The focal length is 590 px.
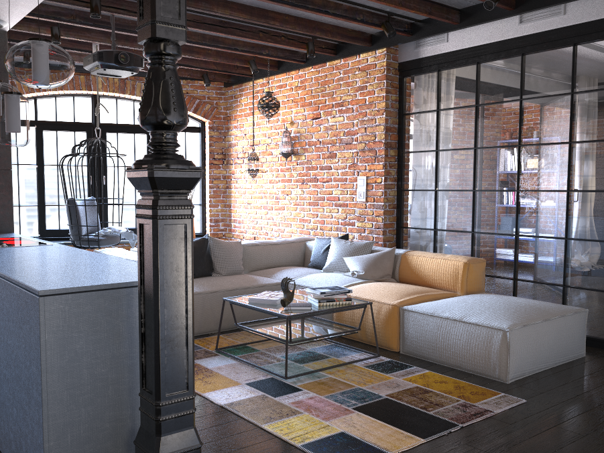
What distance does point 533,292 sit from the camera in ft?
16.2

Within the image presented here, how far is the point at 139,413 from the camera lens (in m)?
2.30

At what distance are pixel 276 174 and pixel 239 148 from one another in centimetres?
89

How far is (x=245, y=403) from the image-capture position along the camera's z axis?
328cm

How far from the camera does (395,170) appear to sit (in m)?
6.03

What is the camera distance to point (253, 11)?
5025 mm

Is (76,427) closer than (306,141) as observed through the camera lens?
Yes

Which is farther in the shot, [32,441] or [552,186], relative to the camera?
[552,186]

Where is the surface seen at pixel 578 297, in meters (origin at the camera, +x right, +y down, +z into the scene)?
(2.15, 0.55, 4.66)

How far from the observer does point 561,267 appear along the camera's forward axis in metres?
4.76

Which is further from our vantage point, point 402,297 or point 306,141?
point 306,141

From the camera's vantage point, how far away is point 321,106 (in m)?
6.61

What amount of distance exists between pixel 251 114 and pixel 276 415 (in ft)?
17.1

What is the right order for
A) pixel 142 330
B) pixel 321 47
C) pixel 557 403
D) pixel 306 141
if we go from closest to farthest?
pixel 142 330 → pixel 557 403 → pixel 321 47 → pixel 306 141

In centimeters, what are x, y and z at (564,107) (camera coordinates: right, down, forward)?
(205, -93, 471)

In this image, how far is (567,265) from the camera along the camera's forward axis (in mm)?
4725

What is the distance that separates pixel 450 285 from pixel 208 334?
2022 millimetres

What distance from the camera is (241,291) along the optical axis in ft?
16.6

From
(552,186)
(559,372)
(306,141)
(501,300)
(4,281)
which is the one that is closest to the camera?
(4,281)

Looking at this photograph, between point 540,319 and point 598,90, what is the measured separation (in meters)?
1.83

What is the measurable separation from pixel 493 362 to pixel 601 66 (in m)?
2.40

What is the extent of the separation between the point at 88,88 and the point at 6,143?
13.3 ft

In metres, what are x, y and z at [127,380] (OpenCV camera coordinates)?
(-0.67, 0.59, 2.26)
